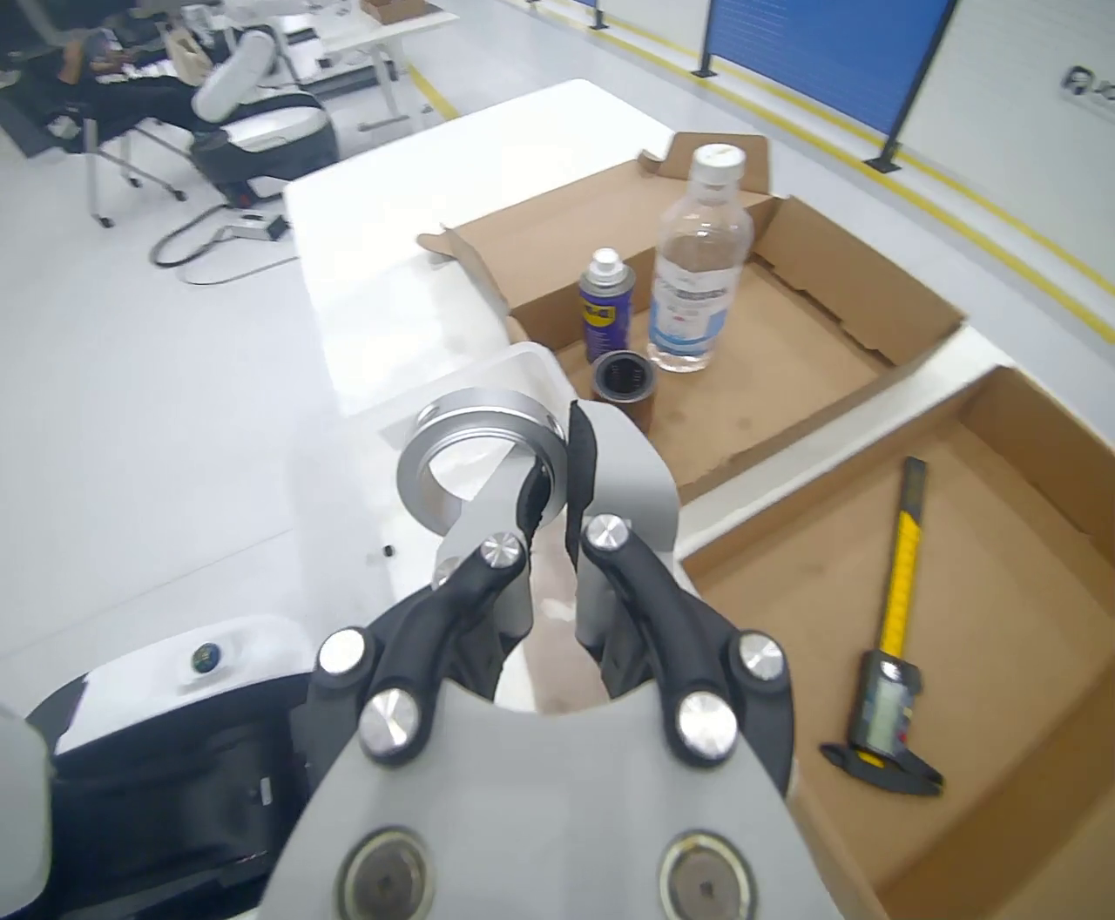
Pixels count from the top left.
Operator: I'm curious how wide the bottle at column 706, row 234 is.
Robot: 0.064 metres
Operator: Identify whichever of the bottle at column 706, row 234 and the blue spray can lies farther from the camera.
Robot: The blue spray can
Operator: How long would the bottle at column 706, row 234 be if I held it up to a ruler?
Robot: 0.180 metres
